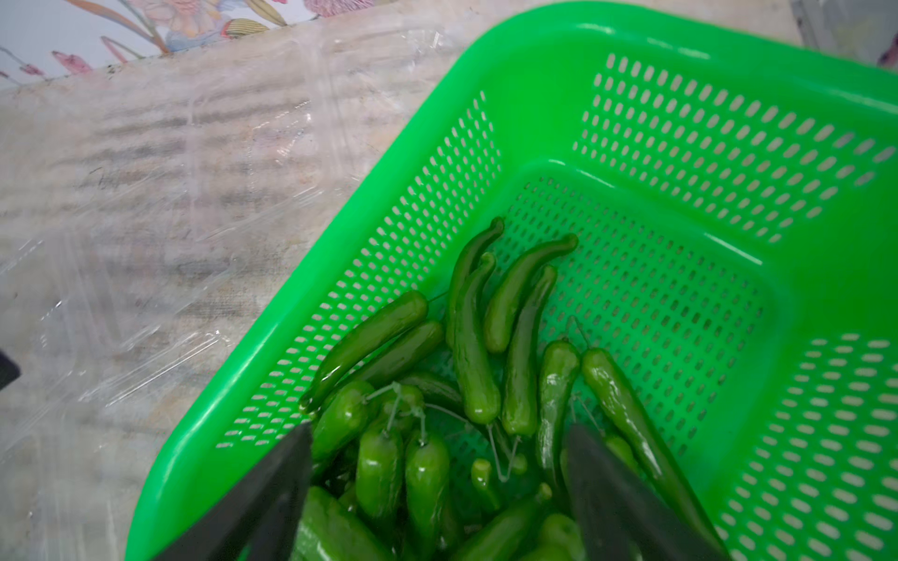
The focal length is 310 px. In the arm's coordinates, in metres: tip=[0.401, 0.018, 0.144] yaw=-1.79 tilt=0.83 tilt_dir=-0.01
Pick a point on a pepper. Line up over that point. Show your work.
Pepper: pixel (503, 306)
Where the gripper would land: (473, 423)
Offset right in the image: about 0.020 m
Offset up in the image: about 0.063 m
Image right, in the arm's axes = (cos(yaw), sin(yaw)) = (cos(-1.79), sin(-1.79)) = (-0.217, -0.976)
Image up, in the arm's axes = (-sin(yaw), cos(yaw)) = (0.976, -0.217)
Move = offset right * image right + offset up * image up = 0.020 * (-0.217, -0.976) + 0.063 * (0.976, -0.217) = (0.057, -0.033) m
New position = tip + move = (0.401, 0.018) + (0.057, -0.033) = (0.458, -0.015) m
Length of the move = sqrt(0.057^2 + (-0.033)^2) = 0.066 m
Lined up before moving (within 0.02 m)? 0.066 >= 0.02, so no
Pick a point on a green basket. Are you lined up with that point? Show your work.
Green basket: pixel (693, 143)
Where the gripper would land: (473, 423)
Offset right in the image: about 0.137 m
Offset up in the image: about 0.145 m
Image right, in the arm's axes = (cos(yaw), sin(yaw)) = (cos(-1.79), sin(-1.79)) = (-0.217, -0.976)
Image up, in the arm's axes = (-sin(yaw), cos(yaw)) = (0.976, -0.217)
Move = offset right * image right + offset up * image up = 0.137 * (-0.217, -0.976) + 0.145 * (0.976, -0.217) = (0.112, -0.165) m
New position = tip + move = (0.401, 0.018) + (0.112, -0.165) = (0.513, -0.147) m
Length of the move = sqrt(0.112^2 + (-0.165)^2) = 0.199 m
Lined up (within 0.02 m)? 0.199 >= 0.02, so no
